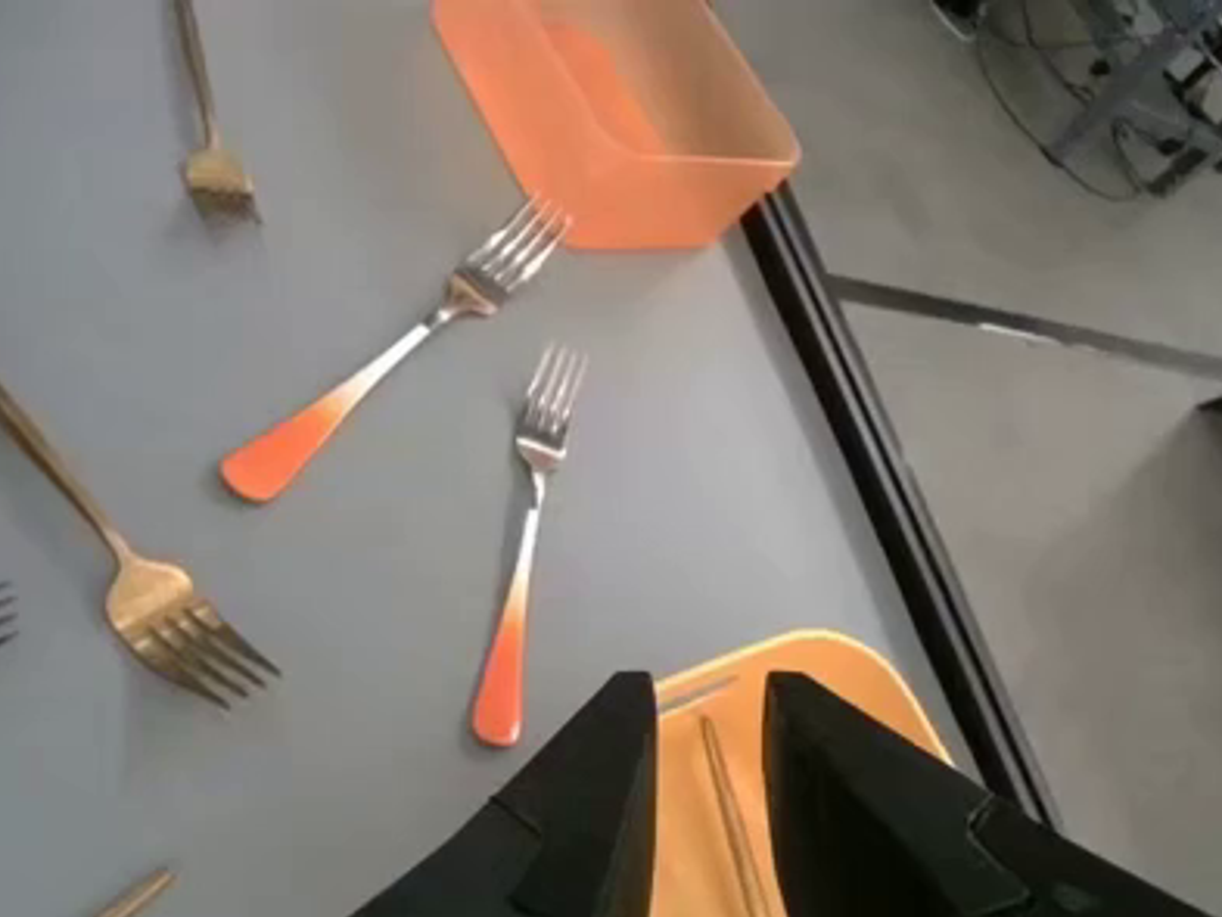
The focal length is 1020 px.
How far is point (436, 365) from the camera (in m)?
0.41
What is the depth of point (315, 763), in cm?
30.9
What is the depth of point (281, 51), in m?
0.45
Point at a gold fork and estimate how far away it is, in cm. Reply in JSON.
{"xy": [194, 651], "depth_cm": 30.5}
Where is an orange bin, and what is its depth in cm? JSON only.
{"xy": [663, 119], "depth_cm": 56.3}
